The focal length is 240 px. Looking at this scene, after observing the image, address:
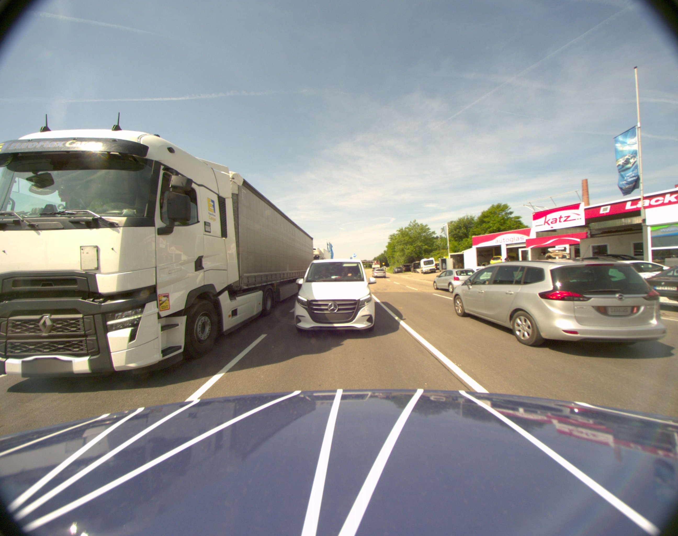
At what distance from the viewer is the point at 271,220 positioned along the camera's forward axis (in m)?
8.68

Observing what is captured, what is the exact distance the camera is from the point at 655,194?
1303cm

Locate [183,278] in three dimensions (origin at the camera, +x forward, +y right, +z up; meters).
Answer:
(3.89, -2.57, -0.13)

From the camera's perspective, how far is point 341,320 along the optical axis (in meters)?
5.20

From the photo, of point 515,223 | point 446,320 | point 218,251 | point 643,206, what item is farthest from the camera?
point 515,223

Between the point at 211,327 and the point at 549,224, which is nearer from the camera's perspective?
the point at 211,327

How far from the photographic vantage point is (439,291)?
53.5 feet

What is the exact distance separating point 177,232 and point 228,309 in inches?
92.0

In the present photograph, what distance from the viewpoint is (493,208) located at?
134 ft

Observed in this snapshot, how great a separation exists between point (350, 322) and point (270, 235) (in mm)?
4978

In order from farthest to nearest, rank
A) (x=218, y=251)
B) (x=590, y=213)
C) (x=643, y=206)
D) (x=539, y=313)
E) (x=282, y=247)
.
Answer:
1. (x=590, y=213)
2. (x=643, y=206)
3. (x=282, y=247)
4. (x=218, y=251)
5. (x=539, y=313)

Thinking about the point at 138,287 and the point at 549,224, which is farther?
the point at 549,224

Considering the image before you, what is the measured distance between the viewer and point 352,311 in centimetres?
513

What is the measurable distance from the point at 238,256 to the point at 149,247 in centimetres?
266

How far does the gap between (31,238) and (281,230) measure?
731 cm

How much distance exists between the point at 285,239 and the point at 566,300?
917 cm

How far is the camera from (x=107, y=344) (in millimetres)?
3019

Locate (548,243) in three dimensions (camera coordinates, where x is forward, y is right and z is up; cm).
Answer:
(2457, 2147, 280)

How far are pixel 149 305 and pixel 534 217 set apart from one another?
23.8m

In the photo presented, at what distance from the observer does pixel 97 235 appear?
291 centimetres

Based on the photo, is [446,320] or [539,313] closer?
[539,313]

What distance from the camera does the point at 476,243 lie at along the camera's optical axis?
3392cm

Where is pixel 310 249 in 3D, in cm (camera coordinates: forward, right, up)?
(1758, -221, 160)
